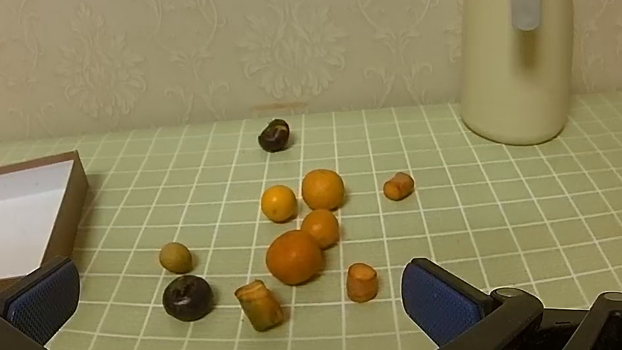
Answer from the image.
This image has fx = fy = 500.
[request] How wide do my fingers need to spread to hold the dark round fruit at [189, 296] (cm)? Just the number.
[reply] 3.8
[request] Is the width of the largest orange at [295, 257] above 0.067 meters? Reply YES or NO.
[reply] NO
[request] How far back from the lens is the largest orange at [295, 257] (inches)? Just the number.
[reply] 14.3
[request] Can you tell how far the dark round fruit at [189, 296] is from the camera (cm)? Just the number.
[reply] 35.7
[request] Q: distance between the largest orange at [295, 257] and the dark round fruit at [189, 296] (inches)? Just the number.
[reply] 3.3
